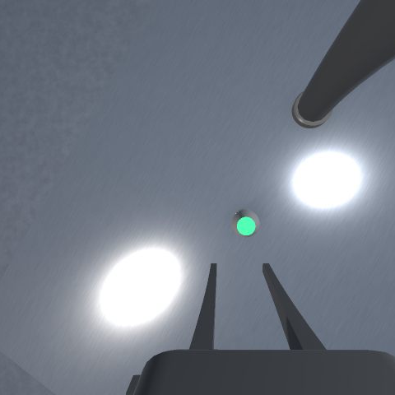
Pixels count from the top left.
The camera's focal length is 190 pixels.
Question: What's the fingertip-to-target distance if the target is the bottle seen at (x=245, y=223)?
Answer: 6.5 inches.

